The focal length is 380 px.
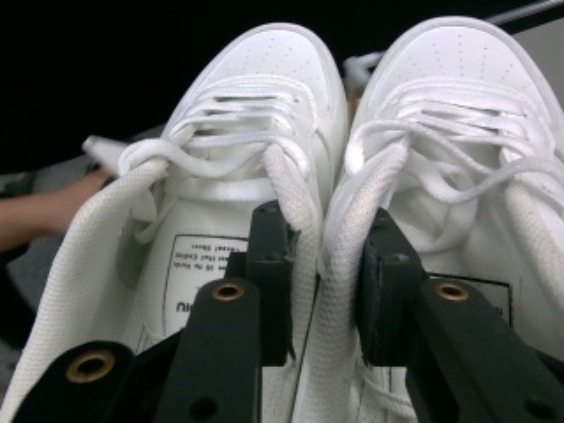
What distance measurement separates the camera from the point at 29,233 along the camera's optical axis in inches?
16.43

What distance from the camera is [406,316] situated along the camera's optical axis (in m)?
0.08

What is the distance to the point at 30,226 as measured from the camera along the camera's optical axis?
0.41 m

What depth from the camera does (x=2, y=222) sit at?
0.41 metres

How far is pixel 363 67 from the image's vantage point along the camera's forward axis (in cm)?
34.6

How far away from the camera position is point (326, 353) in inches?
3.56

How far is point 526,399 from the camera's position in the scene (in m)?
0.05

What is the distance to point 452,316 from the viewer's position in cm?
6.4

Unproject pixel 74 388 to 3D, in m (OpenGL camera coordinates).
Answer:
(-0.028, -0.024, -0.052)

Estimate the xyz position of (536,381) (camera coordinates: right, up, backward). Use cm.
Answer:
(3.4, -2.3, -5.1)

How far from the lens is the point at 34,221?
40.9 cm
